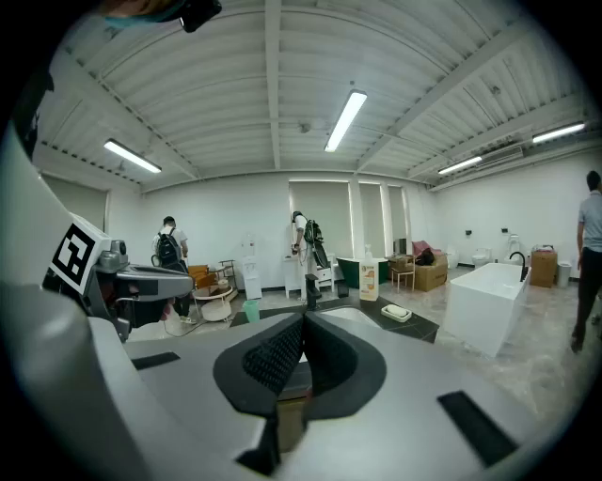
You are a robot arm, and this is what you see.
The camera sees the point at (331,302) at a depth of 0.78 meters.
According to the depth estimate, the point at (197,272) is 2.67 meters from the camera.
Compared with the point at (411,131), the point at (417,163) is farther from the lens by 1.23 meters.
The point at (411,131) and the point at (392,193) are 2.18 meters apart.
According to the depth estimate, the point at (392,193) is 3.86 meters from the camera.
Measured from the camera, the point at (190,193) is 2.89 meters away.
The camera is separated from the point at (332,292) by 2.90 meters.
